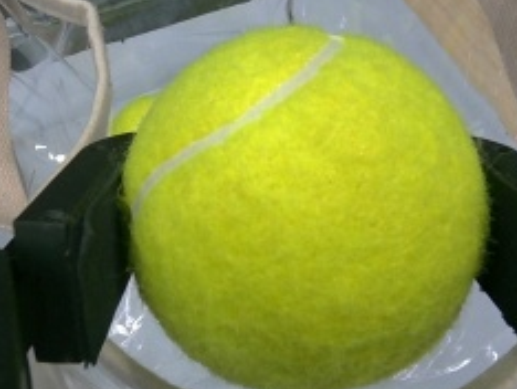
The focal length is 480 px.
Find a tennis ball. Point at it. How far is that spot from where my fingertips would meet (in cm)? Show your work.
Where the fingertips would meet: pixel (291, 164), depth ≈ 11.2 cm
Tennis ball: pixel (306, 208), depth ≈ 6.6 cm
Ahead = object depth - fingertip depth = 6.6 - 11.2 = -4.6 cm
Right of the fingertips ≈ -0.2 cm
Down from the fingertips ≈ 0.3 cm
Straight-line distance = √(ahead² + right² + down²) = √((-4.6)² + (-0.2)² + 0.3²) = 4.6 cm
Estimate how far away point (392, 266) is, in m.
0.067
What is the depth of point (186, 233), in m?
0.071
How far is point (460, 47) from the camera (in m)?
0.416
